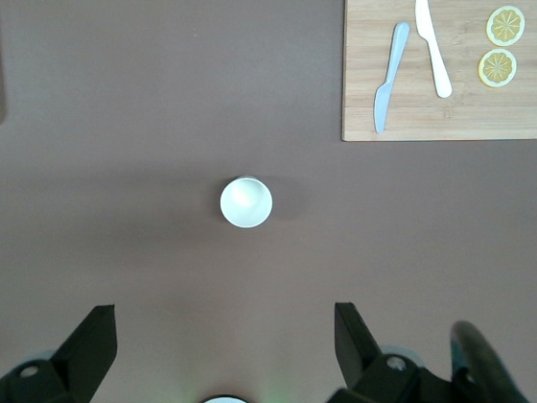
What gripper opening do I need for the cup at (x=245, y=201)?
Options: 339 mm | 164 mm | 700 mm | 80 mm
80 mm
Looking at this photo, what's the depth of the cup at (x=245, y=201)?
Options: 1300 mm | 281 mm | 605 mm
605 mm
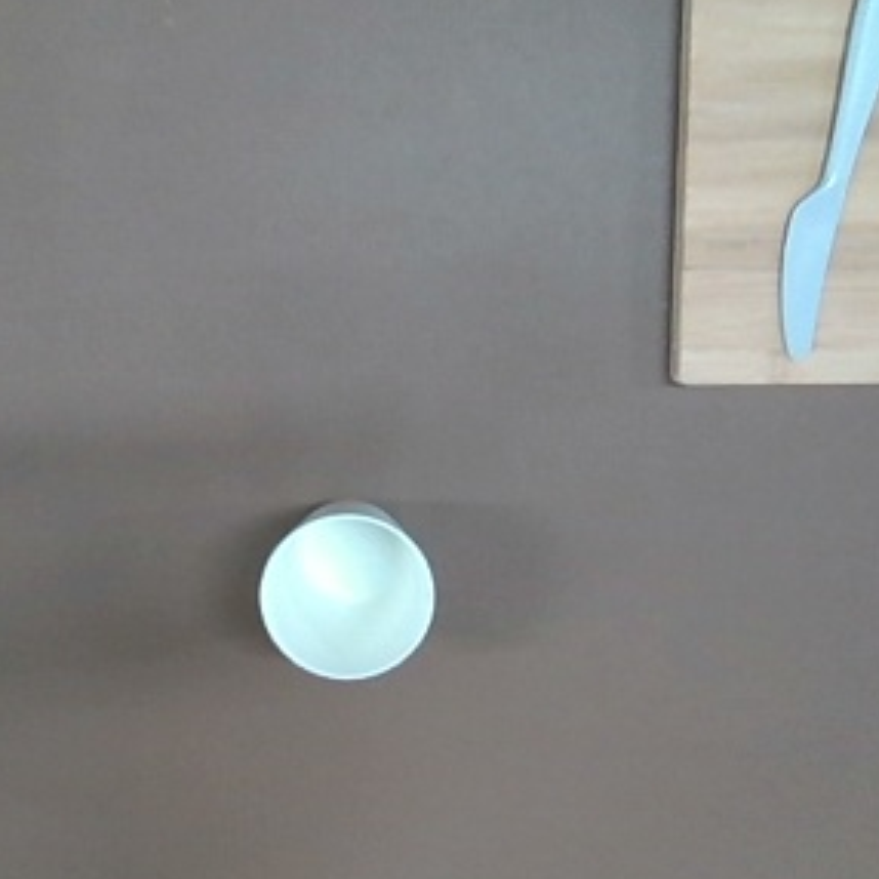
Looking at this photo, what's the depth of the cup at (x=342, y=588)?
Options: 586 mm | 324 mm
586 mm
